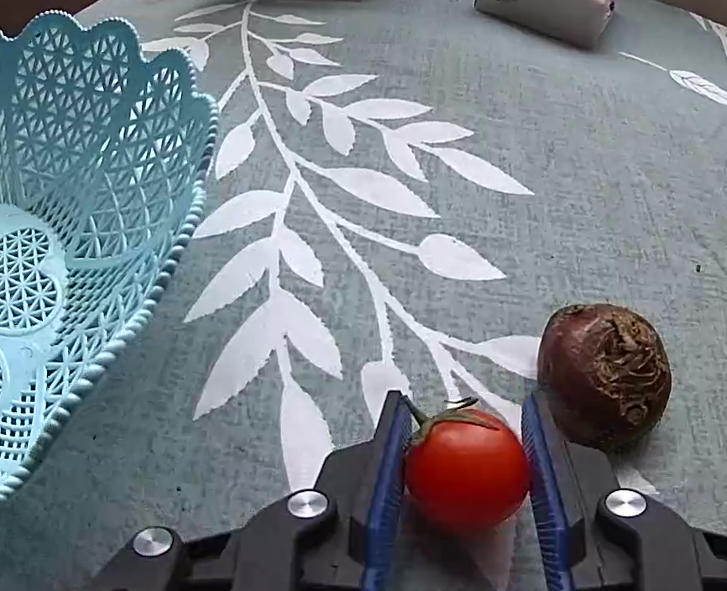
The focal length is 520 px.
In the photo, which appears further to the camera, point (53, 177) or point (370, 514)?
point (53, 177)

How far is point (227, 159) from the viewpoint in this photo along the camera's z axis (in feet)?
0.633

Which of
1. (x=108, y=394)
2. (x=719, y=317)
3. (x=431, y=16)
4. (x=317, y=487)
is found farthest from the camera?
(x=431, y=16)

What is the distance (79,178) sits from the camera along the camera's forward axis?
0.168 metres

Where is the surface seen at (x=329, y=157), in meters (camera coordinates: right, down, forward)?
(-0.014, -0.054, 0.199)

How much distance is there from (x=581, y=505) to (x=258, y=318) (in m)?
0.103

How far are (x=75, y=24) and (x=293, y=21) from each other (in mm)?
151

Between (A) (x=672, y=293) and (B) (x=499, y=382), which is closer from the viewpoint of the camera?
(B) (x=499, y=382)

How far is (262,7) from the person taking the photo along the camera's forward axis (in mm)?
297

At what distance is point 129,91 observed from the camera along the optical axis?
0.532 ft

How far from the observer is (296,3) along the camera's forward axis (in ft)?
1.006

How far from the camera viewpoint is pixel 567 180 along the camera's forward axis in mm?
199

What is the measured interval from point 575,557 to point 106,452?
0.370 feet

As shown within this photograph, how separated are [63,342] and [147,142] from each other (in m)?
0.069

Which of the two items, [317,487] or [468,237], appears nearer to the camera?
[317,487]

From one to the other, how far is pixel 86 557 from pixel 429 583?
0.269ft

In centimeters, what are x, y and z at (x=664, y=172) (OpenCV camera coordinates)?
(13.9, -5.8, 20.7)

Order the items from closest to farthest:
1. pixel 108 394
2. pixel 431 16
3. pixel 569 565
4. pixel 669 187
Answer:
pixel 569 565, pixel 108 394, pixel 669 187, pixel 431 16

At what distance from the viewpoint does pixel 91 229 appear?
0.160m

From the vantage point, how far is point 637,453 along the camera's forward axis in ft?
0.410

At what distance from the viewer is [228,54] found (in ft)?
0.810

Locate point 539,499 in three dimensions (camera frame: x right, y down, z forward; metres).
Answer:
(0.031, 0.039, 0.087)

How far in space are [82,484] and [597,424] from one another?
132mm
